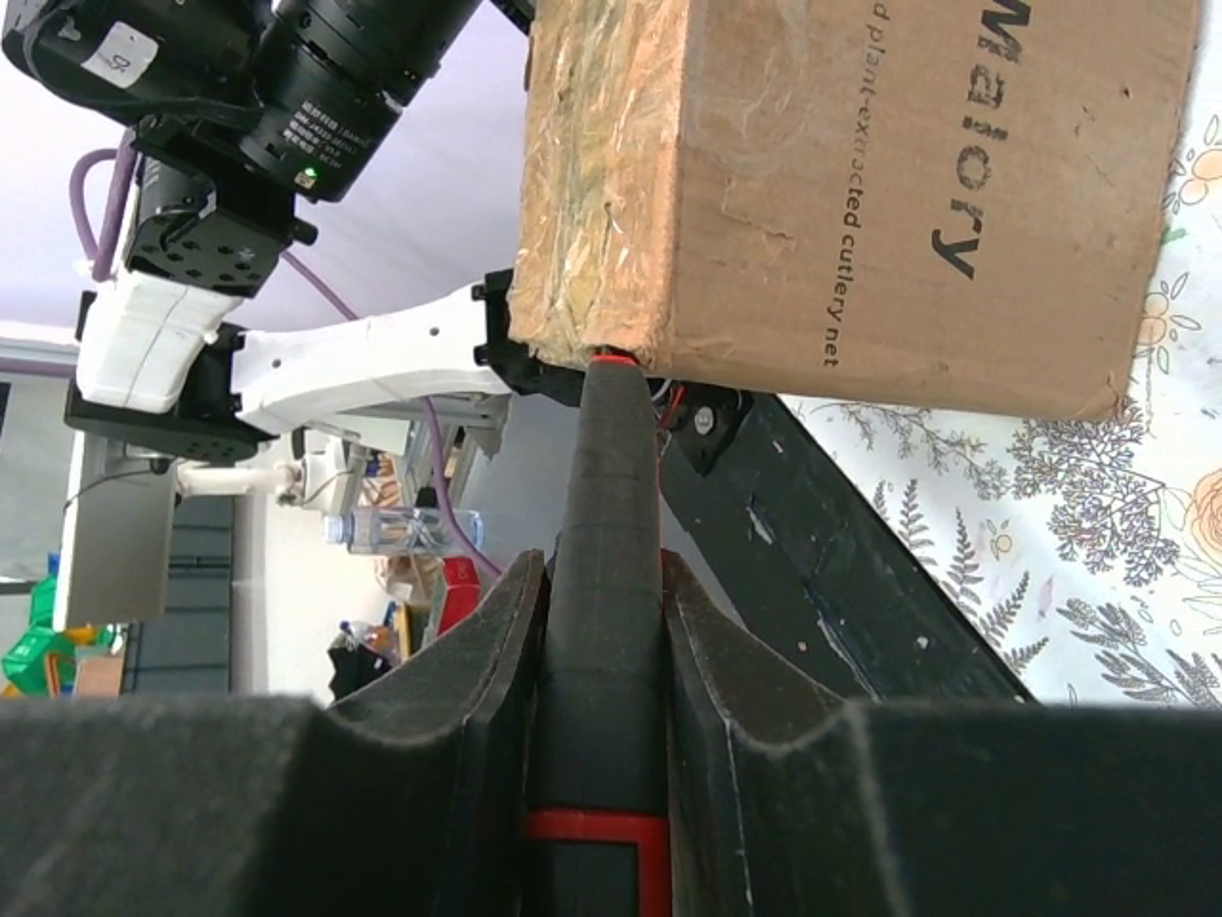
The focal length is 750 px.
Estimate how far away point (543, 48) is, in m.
0.267
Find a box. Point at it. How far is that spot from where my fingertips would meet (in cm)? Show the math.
Where the fingertips would meet: pixel (604, 563), depth ≈ 14.9 cm
Box: pixel (837, 199), depth ≈ 21.6 cm
Ahead = object depth − fingertip depth = 21.6 − 14.9 = 6.7 cm
Right of the fingertips ≈ 6.7 cm
Down from the fingertips ≈ -9.6 cm
Distance = √(ahead² + right² + down²) = √(6.7² + 6.7² + (-9.6)²) = 13.5 cm
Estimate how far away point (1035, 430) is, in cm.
32.0
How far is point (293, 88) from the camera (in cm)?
27.8
